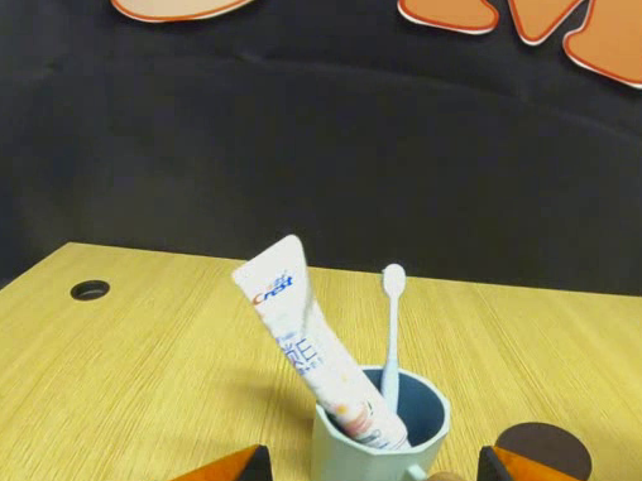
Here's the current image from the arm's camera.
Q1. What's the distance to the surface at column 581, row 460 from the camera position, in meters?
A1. Close to 0.239 meters.

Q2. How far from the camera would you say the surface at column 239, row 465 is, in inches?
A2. 4.7 inches, roughly.

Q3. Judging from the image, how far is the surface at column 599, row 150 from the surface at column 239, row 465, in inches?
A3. roughly 24.0 inches

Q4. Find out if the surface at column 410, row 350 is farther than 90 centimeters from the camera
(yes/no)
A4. no

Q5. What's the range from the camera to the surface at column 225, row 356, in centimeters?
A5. It's roughly 39.2 centimeters from the lens.

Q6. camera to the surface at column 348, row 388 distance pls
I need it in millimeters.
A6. Its depth is about 199 millimeters.

